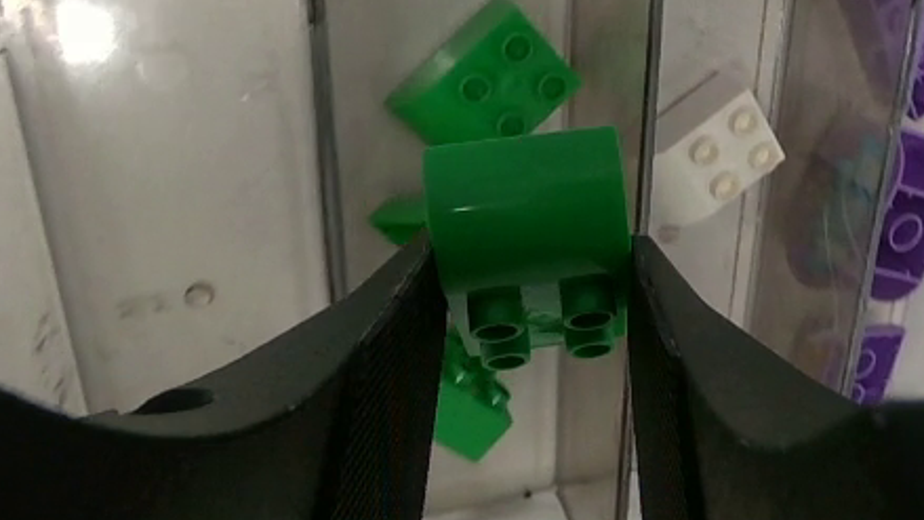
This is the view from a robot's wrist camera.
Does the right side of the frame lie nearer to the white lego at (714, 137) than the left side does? yes
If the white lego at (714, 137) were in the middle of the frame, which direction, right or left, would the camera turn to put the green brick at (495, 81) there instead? left
